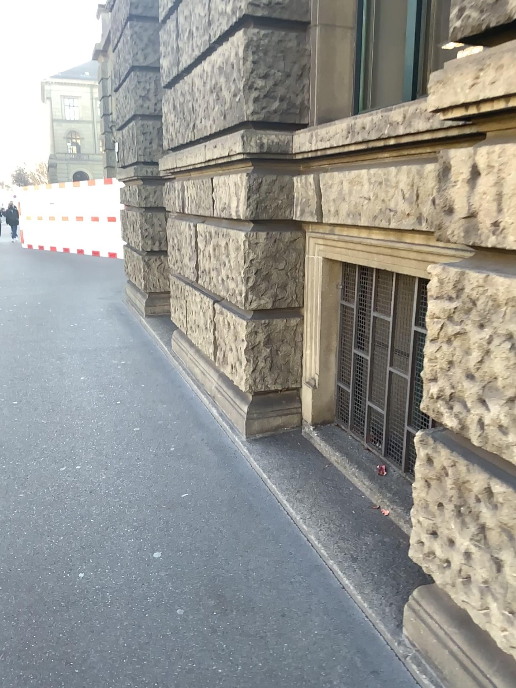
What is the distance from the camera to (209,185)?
375 cm

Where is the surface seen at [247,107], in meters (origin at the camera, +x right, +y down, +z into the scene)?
(-0.05, -1.26, 3.14)

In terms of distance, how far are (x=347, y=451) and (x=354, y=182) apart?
141cm

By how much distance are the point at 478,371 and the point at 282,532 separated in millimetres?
1435

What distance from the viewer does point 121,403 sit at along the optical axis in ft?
13.9

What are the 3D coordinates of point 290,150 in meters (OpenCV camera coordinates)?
(0.18, -0.98, 3.00)

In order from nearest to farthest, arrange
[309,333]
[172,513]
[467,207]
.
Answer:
[467,207]
[172,513]
[309,333]

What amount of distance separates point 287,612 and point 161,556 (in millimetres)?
625

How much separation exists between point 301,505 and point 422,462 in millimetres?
1122

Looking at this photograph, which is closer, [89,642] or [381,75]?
[89,642]

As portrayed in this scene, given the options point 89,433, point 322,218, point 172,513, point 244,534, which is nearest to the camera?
point 244,534

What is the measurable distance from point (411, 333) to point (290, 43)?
168cm

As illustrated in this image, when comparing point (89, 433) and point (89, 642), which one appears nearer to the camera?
point (89, 642)

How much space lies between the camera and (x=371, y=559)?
231cm

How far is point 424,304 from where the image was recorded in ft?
7.15

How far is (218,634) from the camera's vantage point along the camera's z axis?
6.58 ft

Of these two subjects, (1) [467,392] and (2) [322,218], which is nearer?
(1) [467,392]

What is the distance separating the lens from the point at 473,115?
4.81 feet

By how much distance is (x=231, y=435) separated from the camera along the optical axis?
11.8 ft

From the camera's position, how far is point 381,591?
213 centimetres

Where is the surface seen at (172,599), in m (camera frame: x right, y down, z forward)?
(-0.32, 1.00, 2.18)

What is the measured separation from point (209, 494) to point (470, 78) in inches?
88.9

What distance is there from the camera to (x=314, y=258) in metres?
3.19
